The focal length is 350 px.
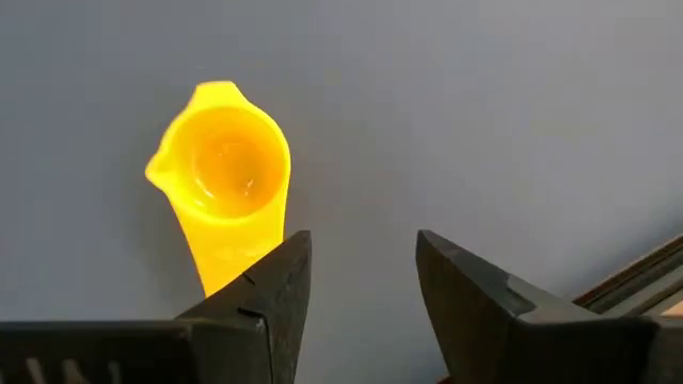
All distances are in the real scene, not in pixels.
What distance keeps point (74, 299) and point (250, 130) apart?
12.8 centimetres

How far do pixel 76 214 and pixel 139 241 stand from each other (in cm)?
3.3

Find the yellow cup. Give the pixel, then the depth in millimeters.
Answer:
[222, 175], 165 millimeters

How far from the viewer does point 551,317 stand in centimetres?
5.8

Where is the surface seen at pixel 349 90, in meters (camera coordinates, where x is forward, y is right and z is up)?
(0.195, 0.006, 0.059)

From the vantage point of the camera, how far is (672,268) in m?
0.227

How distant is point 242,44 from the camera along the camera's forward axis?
0.184 m

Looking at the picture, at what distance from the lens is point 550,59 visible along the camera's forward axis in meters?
0.215

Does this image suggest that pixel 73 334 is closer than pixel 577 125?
Yes

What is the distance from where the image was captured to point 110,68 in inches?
6.85

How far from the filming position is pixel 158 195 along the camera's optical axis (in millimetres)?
181

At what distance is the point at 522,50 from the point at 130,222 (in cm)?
24.6

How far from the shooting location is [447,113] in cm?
20.5

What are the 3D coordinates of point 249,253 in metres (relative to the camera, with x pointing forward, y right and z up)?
(0.156, -0.040, -0.026)

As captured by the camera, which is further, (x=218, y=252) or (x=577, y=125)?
(x=577, y=125)

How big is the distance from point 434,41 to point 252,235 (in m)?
0.151

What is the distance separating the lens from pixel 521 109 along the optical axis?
213 millimetres

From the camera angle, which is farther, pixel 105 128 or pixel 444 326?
pixel 105 128
